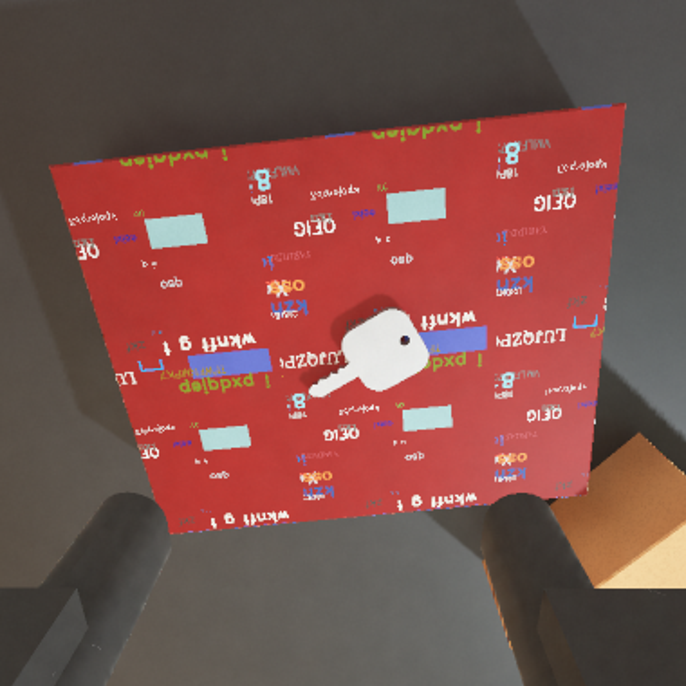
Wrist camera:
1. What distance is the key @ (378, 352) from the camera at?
approximately 19 cm
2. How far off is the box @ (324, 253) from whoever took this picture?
approximately 18 cm
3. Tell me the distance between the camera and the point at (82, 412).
approximately 25 cm
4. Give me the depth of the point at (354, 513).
approximately 22 cm
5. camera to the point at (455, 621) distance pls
approximately 30 cm
